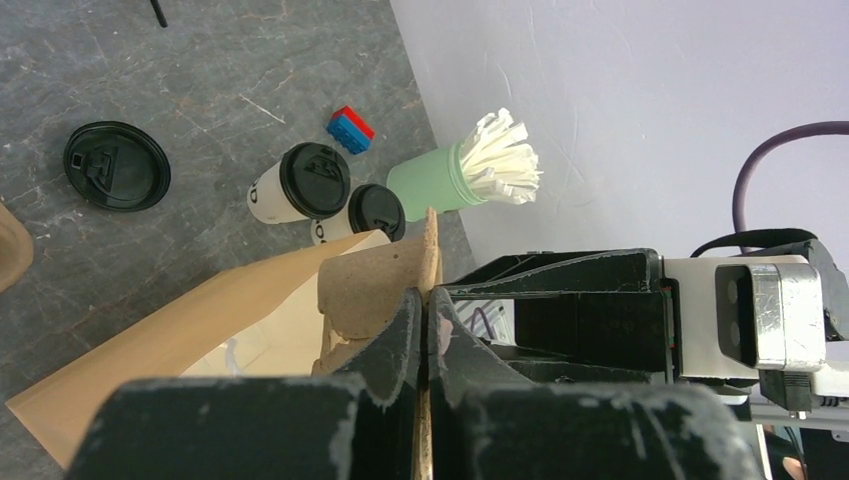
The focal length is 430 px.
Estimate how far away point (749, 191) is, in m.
0.657
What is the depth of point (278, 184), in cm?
47.8
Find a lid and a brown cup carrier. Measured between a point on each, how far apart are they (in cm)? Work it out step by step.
Lid: at (116, 160), depth ≈ 43.2 cm
Brown cup carrier: at (16, 240), depth ≈ 31.8 cm
Difference in the image plane ≈ 8.1 cm
Depth difference = 43.2 - 31.8 = 11.4 cm
Total distance = √(difference in the image plane² + depth difference²) = √(8.1² + 11.4²) = 14.0 cm
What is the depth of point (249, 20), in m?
0.595
